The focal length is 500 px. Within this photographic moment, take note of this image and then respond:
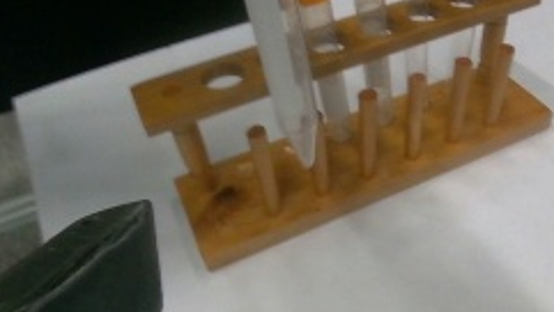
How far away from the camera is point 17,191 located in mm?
1338

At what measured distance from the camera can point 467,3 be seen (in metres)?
0.287

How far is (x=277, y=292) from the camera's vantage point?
0.262 meters

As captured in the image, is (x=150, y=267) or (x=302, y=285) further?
(x=302, y=285)

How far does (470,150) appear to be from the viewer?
299 mm

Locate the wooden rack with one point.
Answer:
[348,113]

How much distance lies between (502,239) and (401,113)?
10.9 cm

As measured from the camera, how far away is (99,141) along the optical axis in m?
0.380

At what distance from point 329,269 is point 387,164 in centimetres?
7.5

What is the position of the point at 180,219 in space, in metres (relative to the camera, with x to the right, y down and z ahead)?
(-0.057, 0.039, 0.312)

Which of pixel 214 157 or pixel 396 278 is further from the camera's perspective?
pixel 214 157

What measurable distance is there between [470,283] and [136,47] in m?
1.021

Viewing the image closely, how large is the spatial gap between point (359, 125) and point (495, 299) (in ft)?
0.377

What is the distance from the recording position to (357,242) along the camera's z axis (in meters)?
0.277

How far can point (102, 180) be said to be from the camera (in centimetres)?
34.9

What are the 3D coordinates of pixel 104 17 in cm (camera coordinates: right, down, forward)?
(-34.0, -27.8, 109.2)

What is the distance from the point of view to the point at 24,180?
1363 mm

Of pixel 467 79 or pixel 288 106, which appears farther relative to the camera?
pixel 467 79
